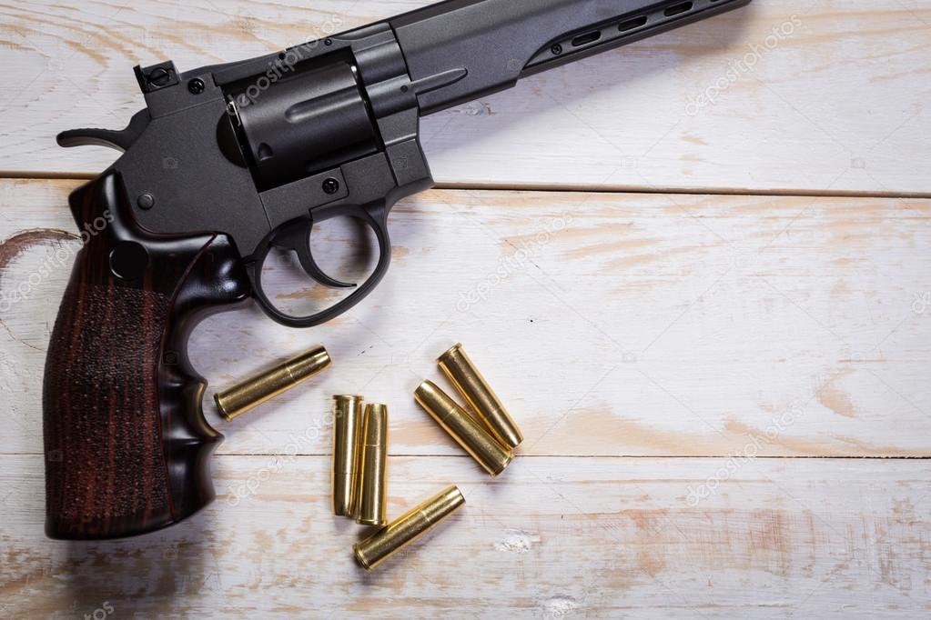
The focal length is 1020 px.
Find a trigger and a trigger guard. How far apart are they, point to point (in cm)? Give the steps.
Trigger: pixel (306, 254), depth: about 30.1 cm
Trigger guard: pixel (343, 305), depth: about 30.9 cm
Offset across the image: about 1.8 cm
Depth offset = 30.9 - 30.1 = 0.8 cm
Total distance = sqrt(offset across the image^2 + depth offset^2) = sqrt(1.8^2 + 0.8^2) = 2.0 cm
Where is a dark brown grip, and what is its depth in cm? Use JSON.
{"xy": [129, 373], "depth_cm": 27.8}
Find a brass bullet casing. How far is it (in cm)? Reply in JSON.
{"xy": [373, 466], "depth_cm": 32.0}
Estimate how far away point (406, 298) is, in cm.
33.1
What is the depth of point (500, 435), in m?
0.326
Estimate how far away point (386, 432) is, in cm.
32.4
